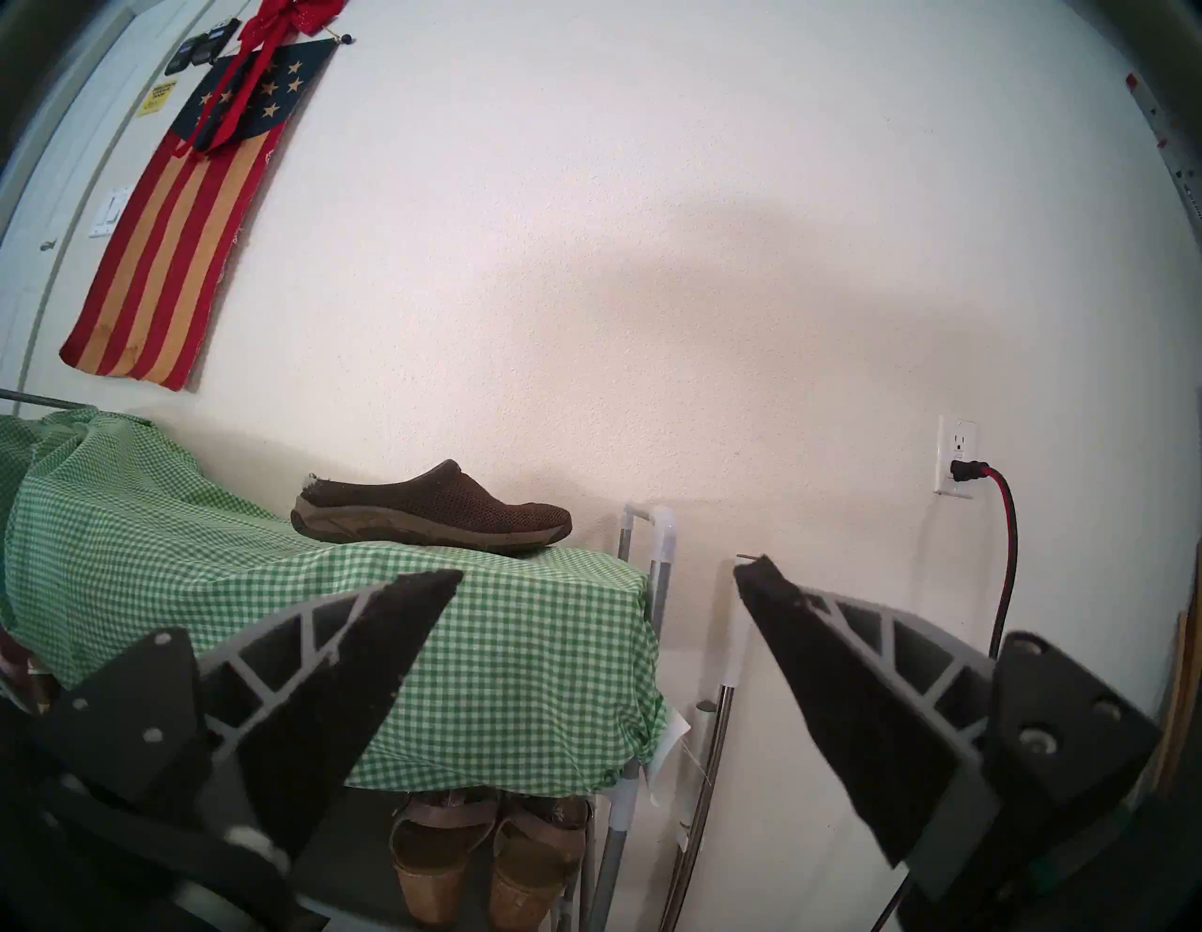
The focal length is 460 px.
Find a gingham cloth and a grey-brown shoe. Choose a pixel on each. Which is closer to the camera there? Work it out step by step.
Gingham cloth: pixel (527, 694), depth ≈ 25.0 cm
Grey-brown shoe: pixel (440, 509), depth ≈ 40.0 cm
Compare the depths: 25.0 < 40.0
Closer to the camera: gingham cloth
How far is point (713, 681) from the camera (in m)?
0.565
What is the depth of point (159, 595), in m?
0.226
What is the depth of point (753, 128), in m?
0.663
